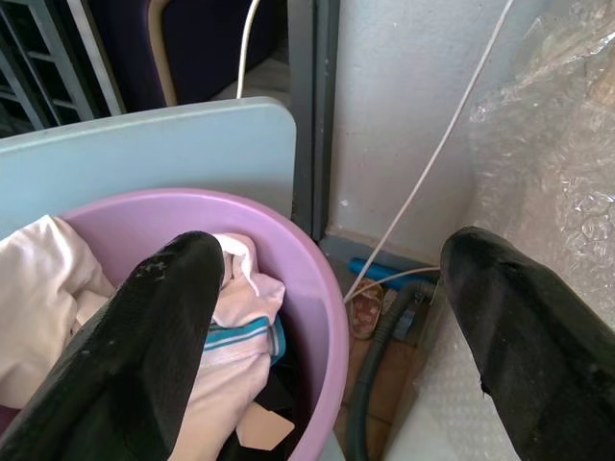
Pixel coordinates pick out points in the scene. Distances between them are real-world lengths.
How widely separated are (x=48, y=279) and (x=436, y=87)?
0.681 meters

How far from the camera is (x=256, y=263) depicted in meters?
0.396

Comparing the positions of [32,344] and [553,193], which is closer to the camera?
[553,193]

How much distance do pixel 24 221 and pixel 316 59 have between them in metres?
0.564

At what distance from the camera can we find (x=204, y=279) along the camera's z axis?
0.091 m

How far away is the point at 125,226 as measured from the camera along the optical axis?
0.399 m

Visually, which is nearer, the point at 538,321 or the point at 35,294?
the point at 538,321

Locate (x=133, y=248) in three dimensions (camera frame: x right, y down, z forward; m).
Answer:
(-0.188, 0.022, 0.415)

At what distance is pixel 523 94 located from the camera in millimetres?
183

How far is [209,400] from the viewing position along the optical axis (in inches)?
12.61

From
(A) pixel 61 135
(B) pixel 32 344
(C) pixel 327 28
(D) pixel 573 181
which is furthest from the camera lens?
(C) pixel 327 28

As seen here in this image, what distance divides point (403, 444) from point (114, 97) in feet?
3.927

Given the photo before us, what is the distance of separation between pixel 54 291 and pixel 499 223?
0.369 meters

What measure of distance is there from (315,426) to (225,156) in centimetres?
30.2

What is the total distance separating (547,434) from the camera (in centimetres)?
6.5

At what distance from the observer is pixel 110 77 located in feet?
3.811

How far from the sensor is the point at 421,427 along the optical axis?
17.14 inches

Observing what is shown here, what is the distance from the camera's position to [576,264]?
0.190 meters

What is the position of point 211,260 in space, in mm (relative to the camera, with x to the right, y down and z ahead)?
(-25, 8, 98)

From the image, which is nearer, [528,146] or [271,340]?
[528,146]

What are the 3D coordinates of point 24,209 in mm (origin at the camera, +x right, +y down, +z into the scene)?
(-285, -18, 388)

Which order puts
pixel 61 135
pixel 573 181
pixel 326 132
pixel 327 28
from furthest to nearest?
pixel 326 132, pixel 327 28, pixel 61 135, pixel 573 181

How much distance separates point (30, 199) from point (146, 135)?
0.129 m
